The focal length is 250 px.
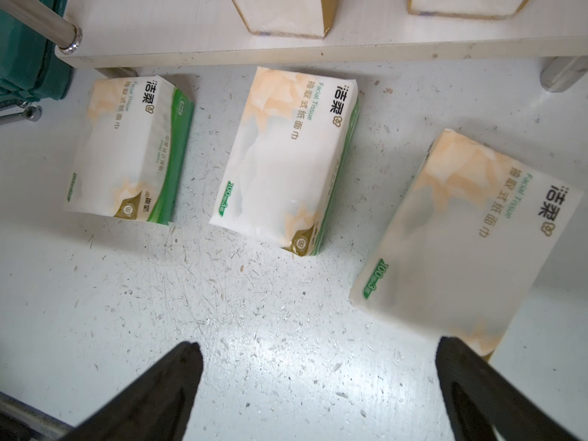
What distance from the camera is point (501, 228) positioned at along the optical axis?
14.7cm

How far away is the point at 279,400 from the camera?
23.1cm

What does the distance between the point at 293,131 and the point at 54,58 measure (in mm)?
379

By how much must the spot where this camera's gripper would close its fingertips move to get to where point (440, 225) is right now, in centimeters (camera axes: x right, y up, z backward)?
(9.0, 4.6, -6.2)

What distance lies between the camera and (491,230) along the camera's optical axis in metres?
0.148

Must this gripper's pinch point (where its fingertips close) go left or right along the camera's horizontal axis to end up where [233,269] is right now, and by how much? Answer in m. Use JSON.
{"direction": "left", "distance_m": 0.069}

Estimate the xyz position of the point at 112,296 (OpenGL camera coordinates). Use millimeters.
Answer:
(-208, -81, -301)

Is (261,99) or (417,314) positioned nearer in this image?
(417,314)

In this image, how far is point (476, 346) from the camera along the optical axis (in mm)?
144

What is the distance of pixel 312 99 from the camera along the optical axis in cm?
19.4

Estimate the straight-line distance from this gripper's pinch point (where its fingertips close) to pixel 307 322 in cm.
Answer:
14.3

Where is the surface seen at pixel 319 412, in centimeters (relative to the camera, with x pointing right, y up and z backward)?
(2.3, -15.9, -22.0)

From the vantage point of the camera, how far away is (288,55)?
7.99 inches

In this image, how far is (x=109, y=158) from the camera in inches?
9.83

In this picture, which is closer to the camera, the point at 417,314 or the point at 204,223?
the point at 417,314

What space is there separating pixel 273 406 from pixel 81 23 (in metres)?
0.410

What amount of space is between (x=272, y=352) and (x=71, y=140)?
0.373 metres

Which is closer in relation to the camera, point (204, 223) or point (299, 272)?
point (299, 272)

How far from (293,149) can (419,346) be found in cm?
18.5

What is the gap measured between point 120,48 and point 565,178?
41.4 centimetres

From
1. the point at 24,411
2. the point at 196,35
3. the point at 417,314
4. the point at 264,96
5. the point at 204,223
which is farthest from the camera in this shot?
the point at 24,411

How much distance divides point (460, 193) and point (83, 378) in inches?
16.36

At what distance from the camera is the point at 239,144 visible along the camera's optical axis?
212 mm

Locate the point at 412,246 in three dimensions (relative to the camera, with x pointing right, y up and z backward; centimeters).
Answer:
(8.1, -1.6, -16.2)

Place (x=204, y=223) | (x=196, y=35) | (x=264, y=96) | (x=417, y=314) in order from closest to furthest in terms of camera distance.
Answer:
(x=417, y=314)
(x=264, y=96)
(x=196, y=35)
(x=204, y=223)

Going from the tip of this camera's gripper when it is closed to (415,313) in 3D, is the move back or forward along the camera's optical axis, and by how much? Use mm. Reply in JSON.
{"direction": "forward", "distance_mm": 60}

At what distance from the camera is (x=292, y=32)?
19.2 cm
